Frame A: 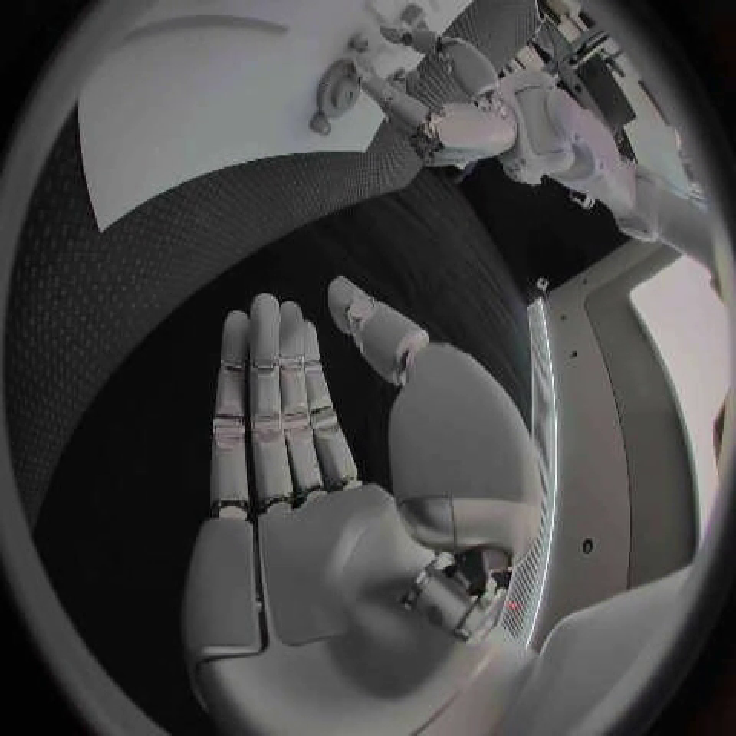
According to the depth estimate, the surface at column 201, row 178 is 12cm from the camera.
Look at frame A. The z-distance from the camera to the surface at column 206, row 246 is 19cm.
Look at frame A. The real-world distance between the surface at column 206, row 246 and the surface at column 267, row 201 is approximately 9cm.
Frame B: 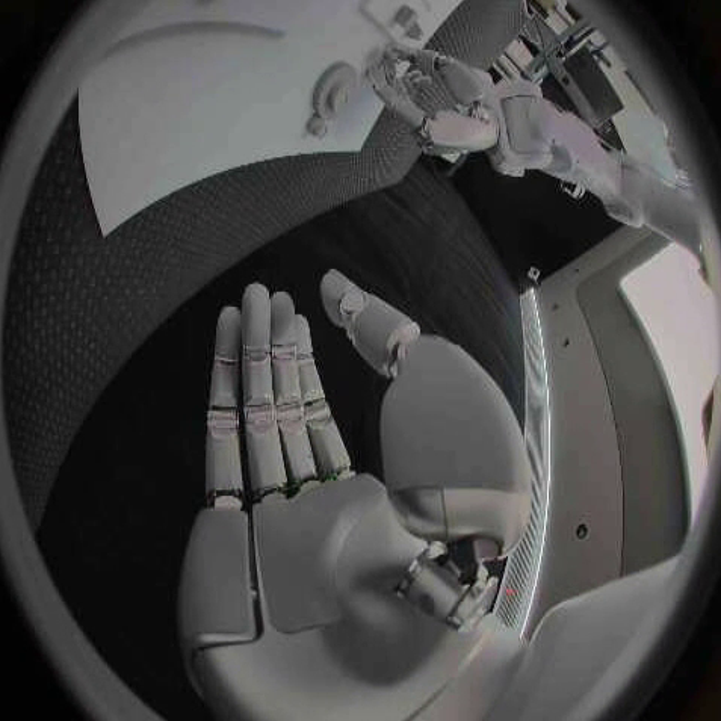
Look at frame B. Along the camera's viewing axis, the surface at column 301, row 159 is 22cm out.
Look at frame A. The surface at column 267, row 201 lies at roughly 23cm from the camera.
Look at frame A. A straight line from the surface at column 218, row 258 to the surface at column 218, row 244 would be 2cm long.
